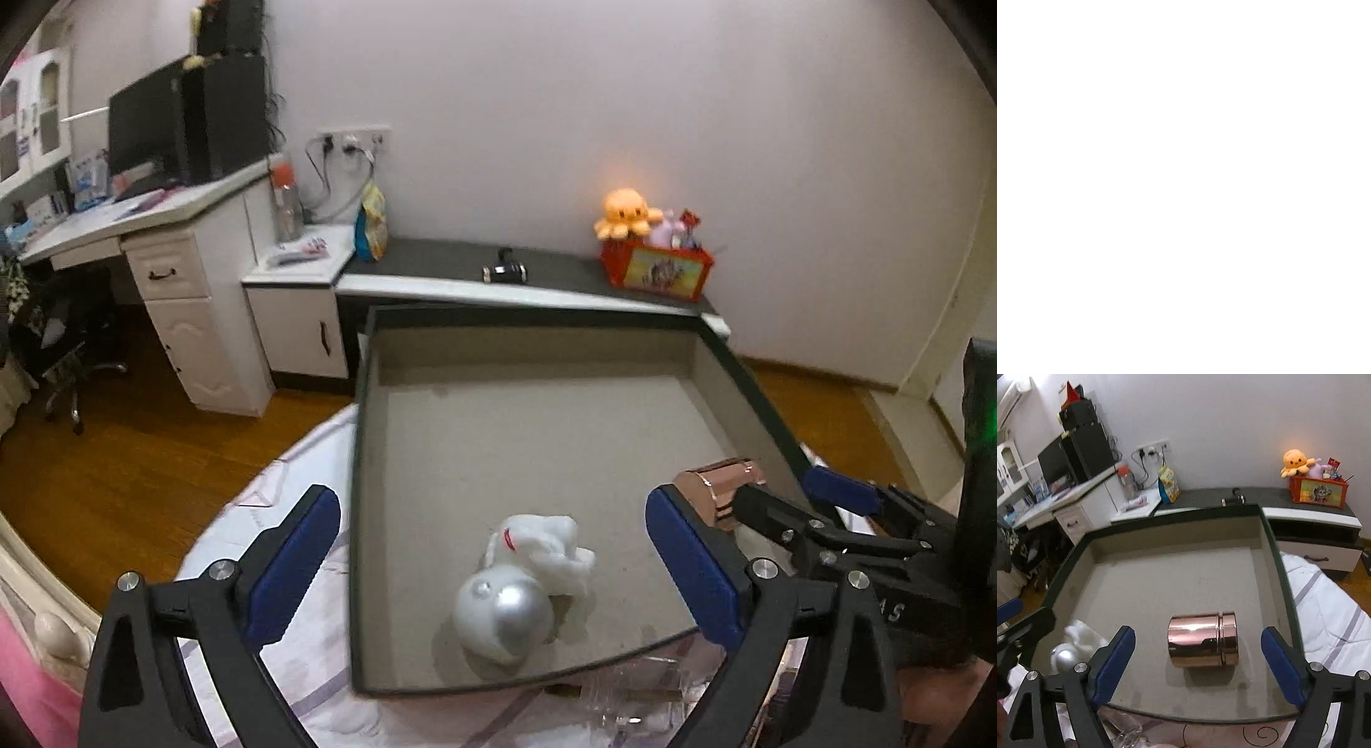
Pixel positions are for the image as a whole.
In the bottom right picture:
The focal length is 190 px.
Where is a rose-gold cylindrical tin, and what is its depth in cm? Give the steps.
Pixel: (1204, 641)
Endpoints: (1167, 642), (1237, 638)
Apparent size = sqrt((1237 - 1167)^2 + (642 - 638)^2) = 70 px
True size: about 4.9 cm
Depth = focal length * true size / apparent size = 190 * 4.9 / 70 = 13.3 cm
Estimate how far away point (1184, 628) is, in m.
0.133
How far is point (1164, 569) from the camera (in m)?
0.251
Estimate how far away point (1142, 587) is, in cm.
23.6
